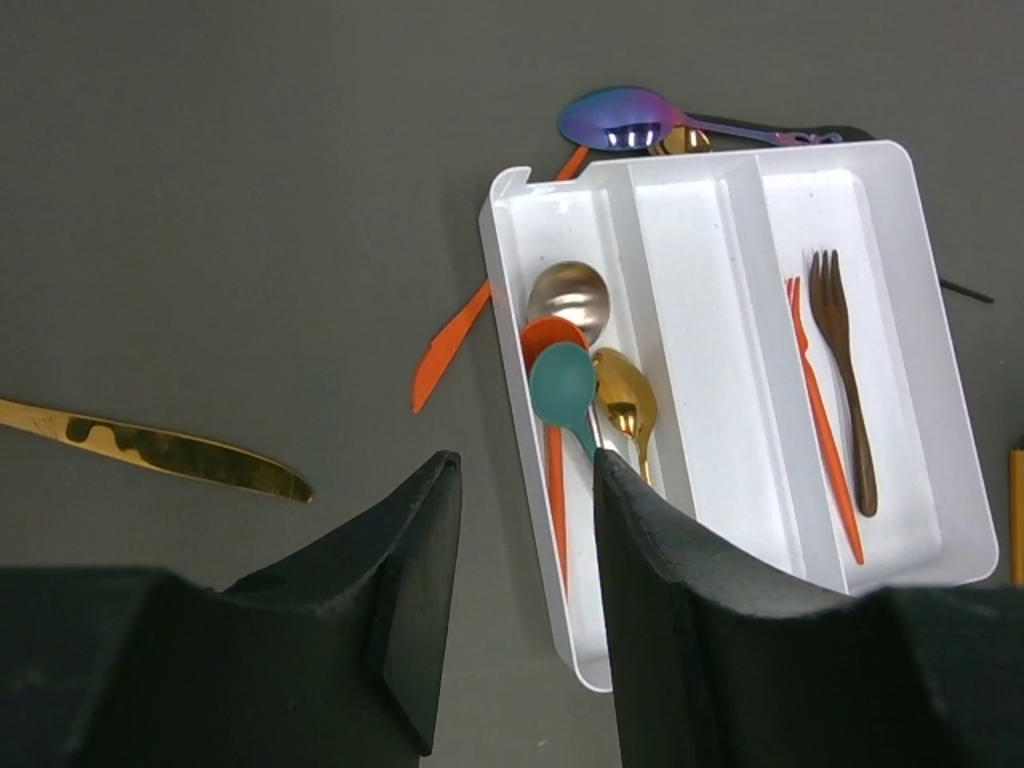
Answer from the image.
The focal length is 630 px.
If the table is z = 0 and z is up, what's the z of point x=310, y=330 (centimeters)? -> 0.0 centimeters.
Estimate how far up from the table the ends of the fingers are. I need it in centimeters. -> 19.0 centimeters.
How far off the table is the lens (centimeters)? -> 33.7 centimeters.
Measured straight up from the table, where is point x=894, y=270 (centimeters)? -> 1.7 centimeters.
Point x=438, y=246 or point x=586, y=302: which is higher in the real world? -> Point x=586, y=302.
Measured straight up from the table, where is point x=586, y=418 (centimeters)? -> 2.1 centimeters.
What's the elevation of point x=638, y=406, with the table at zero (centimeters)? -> 1.6 centimeters.
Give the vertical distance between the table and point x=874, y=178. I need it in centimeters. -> 2.4 centimeters.
